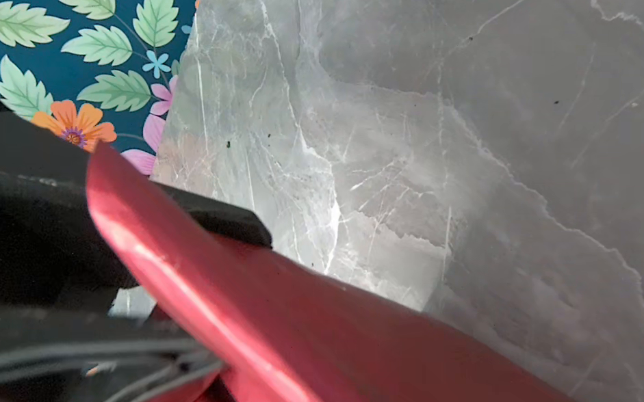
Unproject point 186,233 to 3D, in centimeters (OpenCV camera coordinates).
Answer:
(-2.5, 0.6, 10.1)

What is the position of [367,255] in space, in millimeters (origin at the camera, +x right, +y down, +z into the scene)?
(31, 31, 287)

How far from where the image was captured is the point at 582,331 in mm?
173

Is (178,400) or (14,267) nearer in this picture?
(178,400)

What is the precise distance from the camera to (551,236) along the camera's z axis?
19.0 cm

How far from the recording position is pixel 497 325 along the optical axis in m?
0.20

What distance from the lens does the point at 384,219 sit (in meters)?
0.28

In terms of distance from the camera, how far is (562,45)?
0.20 meters

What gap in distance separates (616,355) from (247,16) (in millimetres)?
449

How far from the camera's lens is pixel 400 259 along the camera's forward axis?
0.867ft

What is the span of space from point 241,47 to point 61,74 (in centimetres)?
27.0

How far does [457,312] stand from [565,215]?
0.07m

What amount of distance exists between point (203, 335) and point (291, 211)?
0.880ft

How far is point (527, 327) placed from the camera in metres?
0.19

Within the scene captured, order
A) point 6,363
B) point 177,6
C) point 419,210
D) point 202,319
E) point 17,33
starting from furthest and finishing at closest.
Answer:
point 177,6 → point 17,33 → point 419,210 → point 6,363 → point 202,319

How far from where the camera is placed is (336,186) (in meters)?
0.33

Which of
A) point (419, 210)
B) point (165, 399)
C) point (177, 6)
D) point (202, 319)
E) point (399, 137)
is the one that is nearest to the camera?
point (202, 319)

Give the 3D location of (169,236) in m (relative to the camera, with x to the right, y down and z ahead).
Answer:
(-0.028, 0.006, 0.099)

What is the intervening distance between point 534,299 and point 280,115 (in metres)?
0.27

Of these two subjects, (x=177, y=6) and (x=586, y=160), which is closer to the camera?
(x=586, y=160)

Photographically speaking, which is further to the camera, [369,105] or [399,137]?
[369,105]

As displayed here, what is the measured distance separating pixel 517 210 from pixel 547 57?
0.07 meters

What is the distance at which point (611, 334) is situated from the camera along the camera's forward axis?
16.3 centimetres
